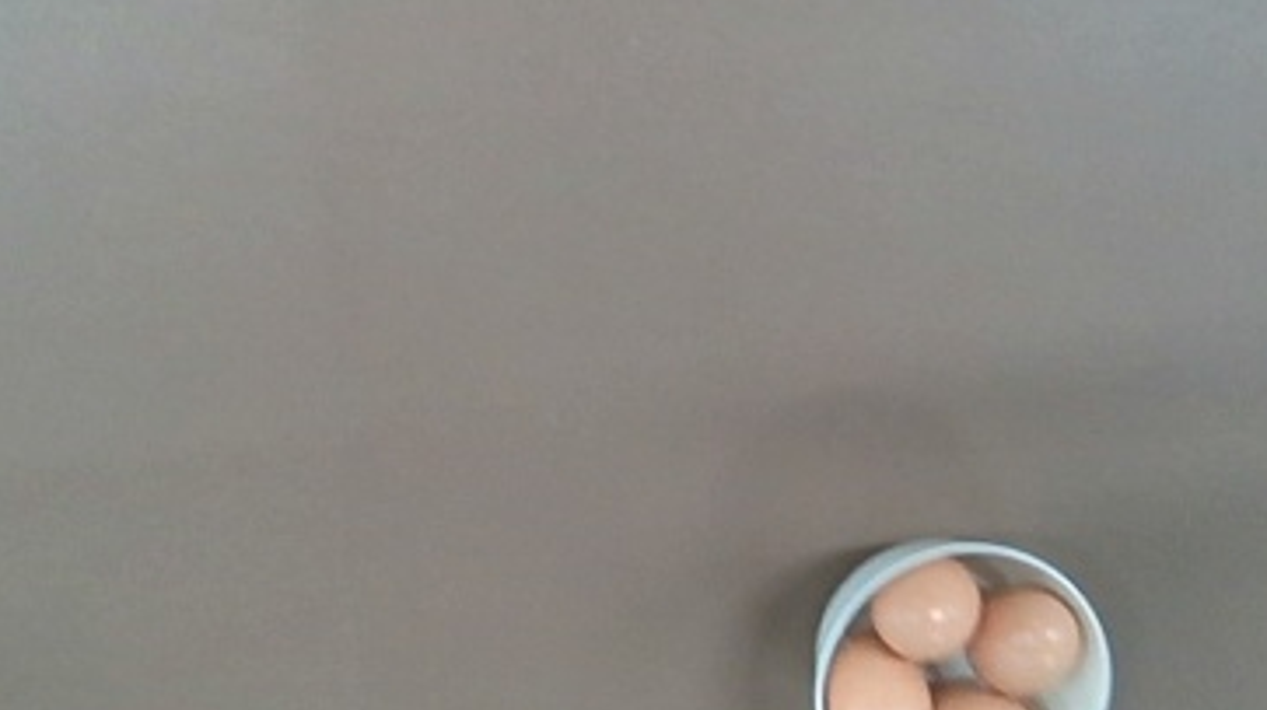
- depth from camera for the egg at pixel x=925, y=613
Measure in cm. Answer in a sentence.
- The z-distance from the camera to the egg at pixel x=925, y=613 is 52.2 centimetres.
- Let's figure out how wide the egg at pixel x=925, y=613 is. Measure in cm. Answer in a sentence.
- The estimated width of the egg at pixel x=925, y=613 is 4.3 centimetres.
